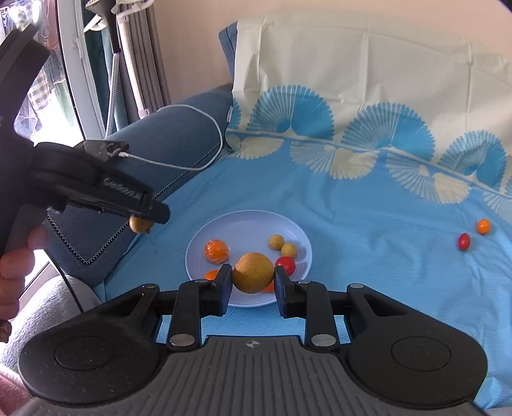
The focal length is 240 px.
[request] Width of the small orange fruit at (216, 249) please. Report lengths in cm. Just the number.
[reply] 4.0
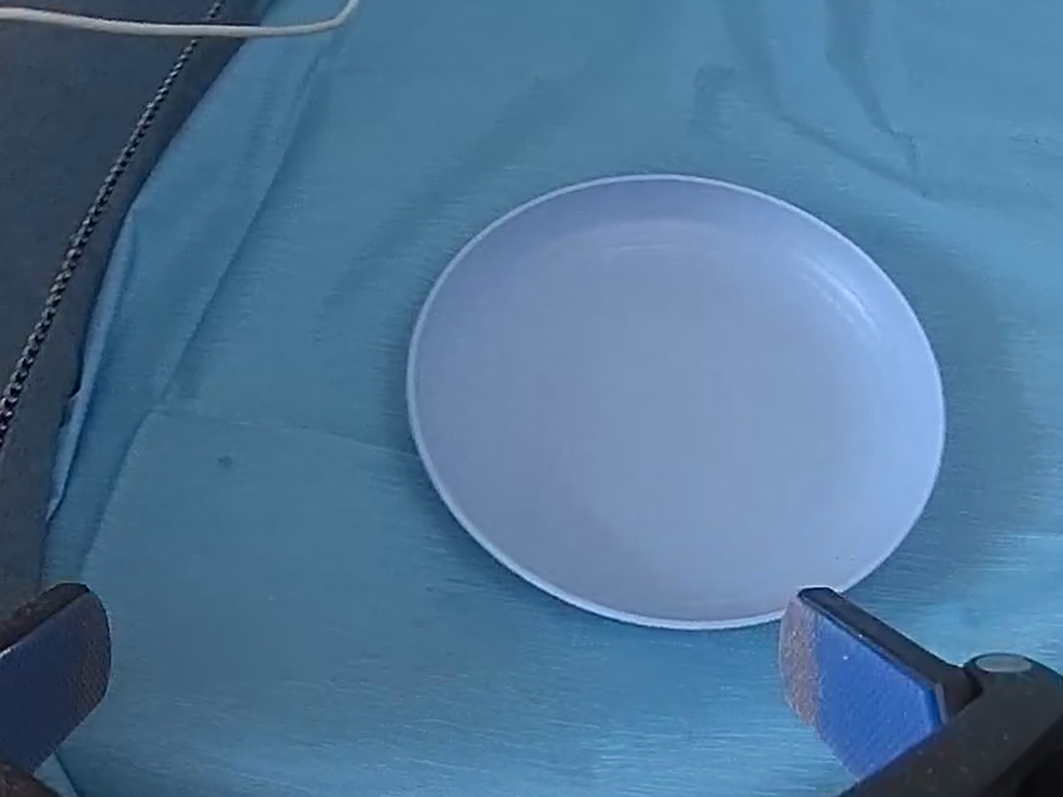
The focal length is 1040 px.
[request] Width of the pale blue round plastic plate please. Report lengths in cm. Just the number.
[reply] 19.6
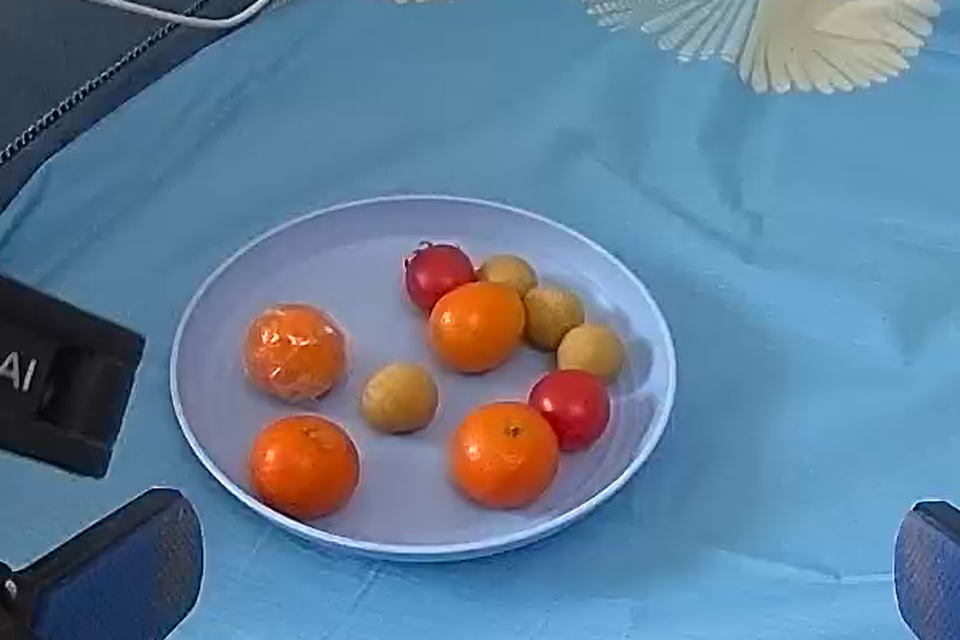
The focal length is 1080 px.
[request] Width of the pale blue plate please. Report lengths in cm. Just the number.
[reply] 19.4
